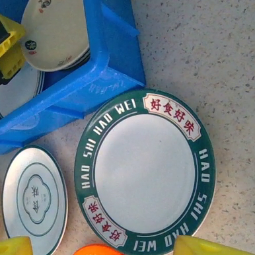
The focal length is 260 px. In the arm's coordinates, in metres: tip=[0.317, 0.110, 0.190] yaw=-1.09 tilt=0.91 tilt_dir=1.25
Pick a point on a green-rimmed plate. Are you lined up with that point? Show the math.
Green-rimmed plate: at (145, 172)
Spot straight below the gripper: (239, 214)
Error right in the image: about -0.091 m
Error up in the image: about 0.040 m
Image right, in the arm's axes = (cos(yaw), sin(yaw)) = (cos(-1.09), sin(-1.09)) = (0.462, -0.887)
Image up, in the arm's axes = (-sin(yaw), cos(yaw)) = (0.887, 0.462)
Move = error right * image right + error up * image up = -0.091 * (0.462, -0.887) + 0.040 * (0.887, 0.462) = (-0.007, 0.099) m
Target = tip + move = (0.317, 0.110) + (-0.007, 0.099) = (0.310, 0.209) m
Distance to move = sqrt((-0.007)^2 + 0.099^2) = 0.099 m
Lined up (within 0.02 m)? 0.099 >= 0.02, so no
